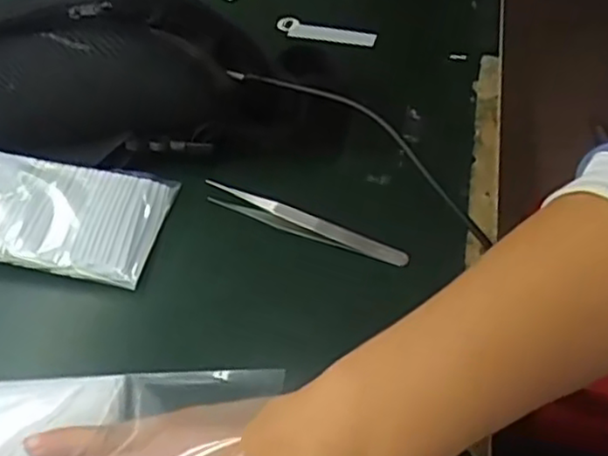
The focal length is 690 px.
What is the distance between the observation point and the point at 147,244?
402mm

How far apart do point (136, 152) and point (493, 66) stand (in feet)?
0.883

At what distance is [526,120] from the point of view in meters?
1.637

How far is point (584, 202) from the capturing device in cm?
30.7

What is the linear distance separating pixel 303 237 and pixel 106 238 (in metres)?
0.116

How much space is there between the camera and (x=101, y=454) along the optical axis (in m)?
0.282

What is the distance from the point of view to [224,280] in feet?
1.280

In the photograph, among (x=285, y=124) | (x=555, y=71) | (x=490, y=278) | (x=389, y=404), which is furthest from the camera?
(x=555, y=71)

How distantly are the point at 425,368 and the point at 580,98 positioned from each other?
4.906 feet

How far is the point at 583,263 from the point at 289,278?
0.536 ft

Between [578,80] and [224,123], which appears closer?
[224,123]

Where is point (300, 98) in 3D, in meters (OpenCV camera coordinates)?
(-0.003, -0.086, 0.457)

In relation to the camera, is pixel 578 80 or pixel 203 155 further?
pixel 578 80

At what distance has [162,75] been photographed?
1.455 feet

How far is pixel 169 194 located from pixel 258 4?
25.3cm

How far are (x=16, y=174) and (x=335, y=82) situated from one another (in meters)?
0.230

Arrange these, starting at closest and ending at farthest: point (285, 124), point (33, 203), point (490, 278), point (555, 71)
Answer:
point (490, 278) < point (33, 203) < point (285, 124) < point (555, 71)

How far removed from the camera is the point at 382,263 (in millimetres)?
397

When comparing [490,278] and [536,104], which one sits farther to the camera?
[536,104]

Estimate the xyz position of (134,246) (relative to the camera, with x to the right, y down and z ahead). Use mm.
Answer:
(-99, 11, 398)

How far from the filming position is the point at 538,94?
5.248 feet

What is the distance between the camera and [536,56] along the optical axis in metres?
1.538

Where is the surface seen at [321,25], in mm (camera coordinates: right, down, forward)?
(13, -163, 562)
